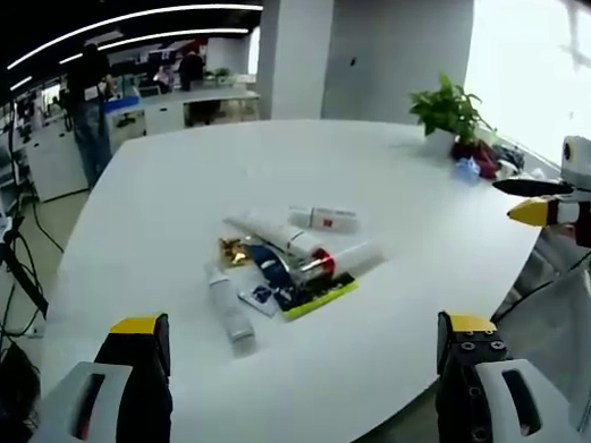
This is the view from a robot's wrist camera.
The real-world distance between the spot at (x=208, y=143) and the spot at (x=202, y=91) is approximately 250.4cm.
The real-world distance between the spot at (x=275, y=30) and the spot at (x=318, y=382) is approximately 296.5cm.
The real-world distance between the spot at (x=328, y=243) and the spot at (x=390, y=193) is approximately 27.5cm.
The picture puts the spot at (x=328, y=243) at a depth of 40.3cm.
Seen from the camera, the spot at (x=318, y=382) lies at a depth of 21.2cm.
